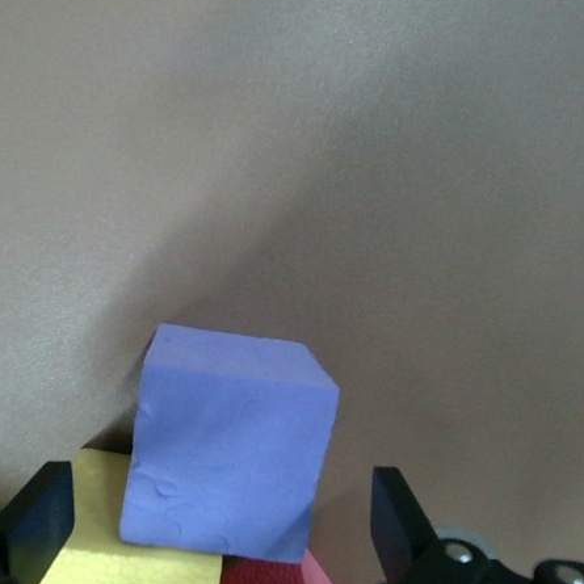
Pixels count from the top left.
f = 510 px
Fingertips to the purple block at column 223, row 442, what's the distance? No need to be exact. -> approximately 2 cm
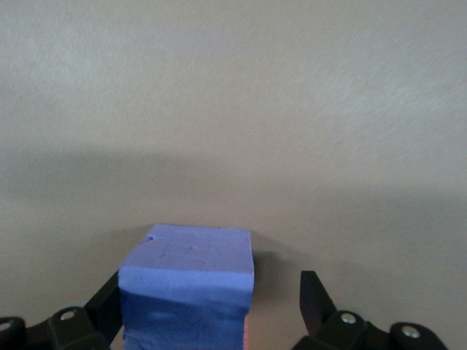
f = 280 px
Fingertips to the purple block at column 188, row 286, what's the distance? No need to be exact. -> approximately 5 cm
